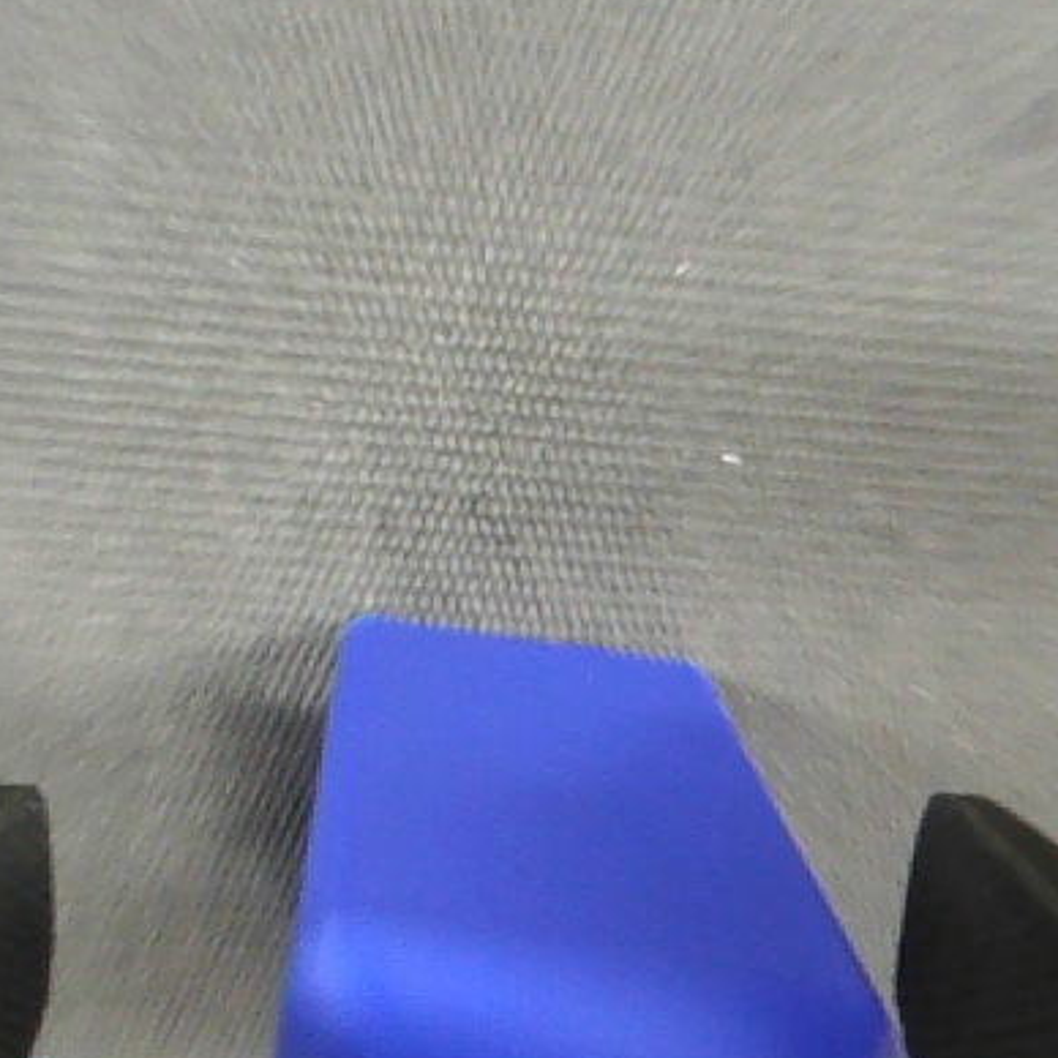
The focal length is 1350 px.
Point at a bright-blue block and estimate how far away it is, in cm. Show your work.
Pixel: (587, 1021)
Edge pixels: (298, 932), (884, 1012)
Size in the image = sqrt((884 - 298)^2 + (1012 - 932)^2) = 591 px
True size: about 4.5 cm
Distance = focal length * true size / size in the image = 1350 * 4.5 / 591 = 10.3 cm
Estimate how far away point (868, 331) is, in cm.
16.8
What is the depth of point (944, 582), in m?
0.178
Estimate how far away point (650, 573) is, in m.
0.177
